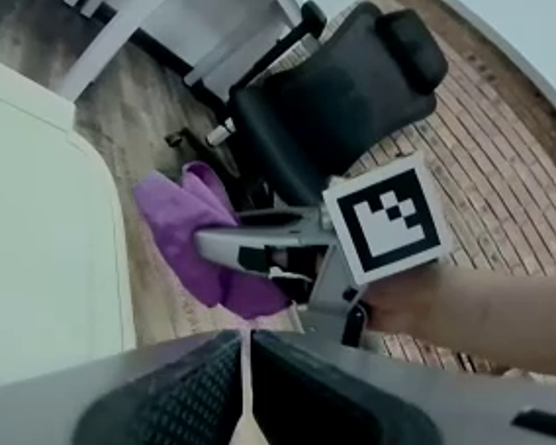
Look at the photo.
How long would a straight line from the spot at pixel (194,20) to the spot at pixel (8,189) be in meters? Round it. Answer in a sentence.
The distance is about 1.59 m.
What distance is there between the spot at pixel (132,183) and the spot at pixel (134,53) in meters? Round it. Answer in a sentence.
I get 0.88 m.
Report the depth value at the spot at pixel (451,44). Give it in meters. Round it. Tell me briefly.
Estimated at 1.19 m.
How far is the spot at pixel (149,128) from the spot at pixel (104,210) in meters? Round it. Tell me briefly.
About 1.00 m.
